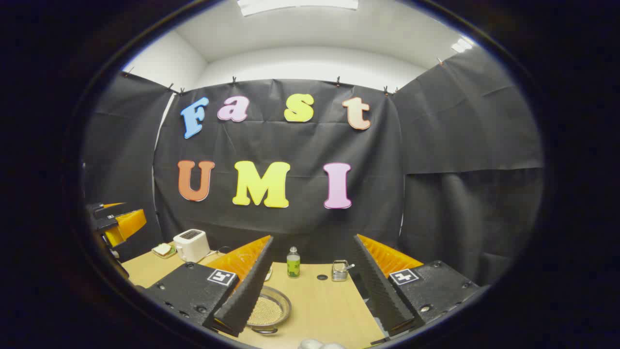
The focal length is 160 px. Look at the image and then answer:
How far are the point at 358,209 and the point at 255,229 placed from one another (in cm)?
64.8

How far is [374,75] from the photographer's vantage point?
993mm

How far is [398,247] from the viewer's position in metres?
0.833

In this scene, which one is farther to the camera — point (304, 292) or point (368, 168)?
point (368, 168)

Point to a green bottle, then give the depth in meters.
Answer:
(292, 261), 0.595 meters

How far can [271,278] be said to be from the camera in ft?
1.938

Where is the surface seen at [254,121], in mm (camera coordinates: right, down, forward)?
(-378, -429, 921)

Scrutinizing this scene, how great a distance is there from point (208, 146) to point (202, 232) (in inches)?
24.78

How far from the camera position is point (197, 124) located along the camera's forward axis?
32.74 inches

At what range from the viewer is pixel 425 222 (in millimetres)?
662

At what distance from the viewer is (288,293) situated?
494 millimetres

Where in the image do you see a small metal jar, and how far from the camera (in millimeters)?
(340, 271), 584 millimeters

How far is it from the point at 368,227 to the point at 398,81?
4.689ft

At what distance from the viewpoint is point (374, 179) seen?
0.911 metres

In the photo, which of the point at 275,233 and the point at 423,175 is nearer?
the point at 423,175

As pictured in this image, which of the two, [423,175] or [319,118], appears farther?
[319,118]

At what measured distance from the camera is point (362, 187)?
91.5cm

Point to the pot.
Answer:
(269,309)

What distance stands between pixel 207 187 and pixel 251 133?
1.608 feet

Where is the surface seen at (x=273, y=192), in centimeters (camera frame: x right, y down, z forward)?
(-22.3, 9.3, 90.0)

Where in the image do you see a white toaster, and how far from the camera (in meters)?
(192, 245), 0.546 meters
